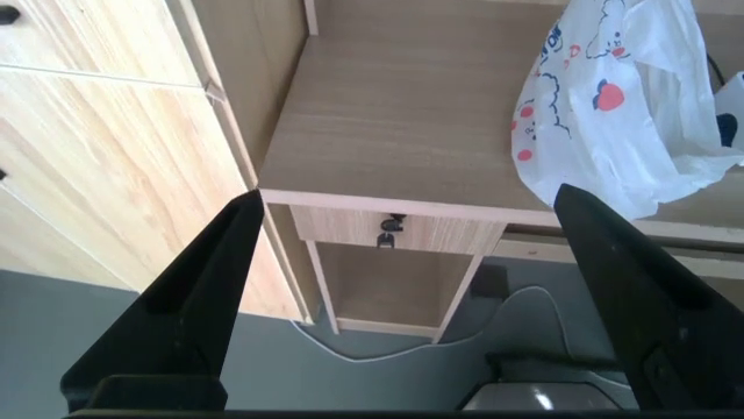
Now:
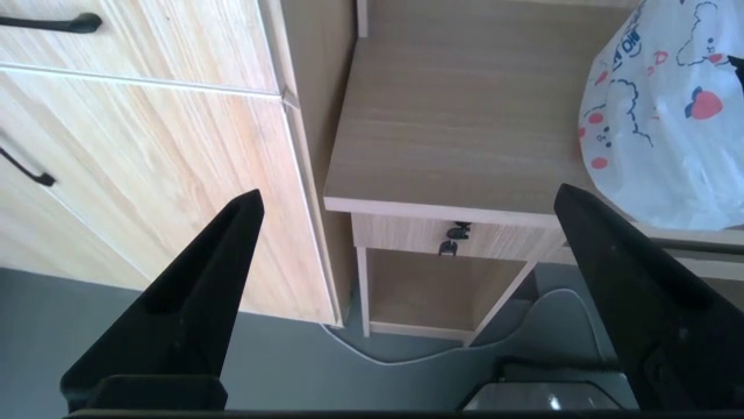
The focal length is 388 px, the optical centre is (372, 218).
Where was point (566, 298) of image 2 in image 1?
[537, 295]
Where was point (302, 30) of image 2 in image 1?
[226, 25]
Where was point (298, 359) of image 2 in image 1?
[267, 355]
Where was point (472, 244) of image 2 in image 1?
[412, 237]
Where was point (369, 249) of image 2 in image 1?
[317, 243]
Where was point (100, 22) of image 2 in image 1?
[18, 14]
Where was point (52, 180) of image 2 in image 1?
[3, 174]
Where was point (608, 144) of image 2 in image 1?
[534, 137]
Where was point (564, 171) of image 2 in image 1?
[497, 164]
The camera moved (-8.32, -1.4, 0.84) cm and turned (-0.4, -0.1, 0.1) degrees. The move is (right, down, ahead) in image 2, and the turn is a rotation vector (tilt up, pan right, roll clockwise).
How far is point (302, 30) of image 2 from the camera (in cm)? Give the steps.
Same point in image 1: (226, 25)
Lens distortion: small
Without the rotation = (226, 25) rotated by (0.4, 0.1, -0.1) degrees = (226, 22)
Parallax in x = 226 - 302 = -76 px
Pixels from centre = 226 - 372 = -146 px
Depth = (focal length × move right - pixels from centre × move ahead) / parallax = (388 × (-8.32) - (-146) × 0.84) / (-76) = (-3228.16 - (-122.64)) / (-76) = -3105.52 / (-76) = 40.9 cm
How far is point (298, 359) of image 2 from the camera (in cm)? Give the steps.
Same point in image 1: (267, 355)
Lens distortion: small
Without the rotation = (267, 355) rotated by (0.4, 0.1, -0.1) degrees = (268, 352)
Parallax in x = 268 - 298 = -30 px
Pixels from centre = 268 - 372 = -104 px
Depth = (focal length × move right - pixels from centre × move ahead) / parallax = (388 × (-8.32) - (-104) × 0.84) / (-30) = (-3228.16 - (-87.36)) / (-30) = -3140.8 / (-30) = 104.7 cm
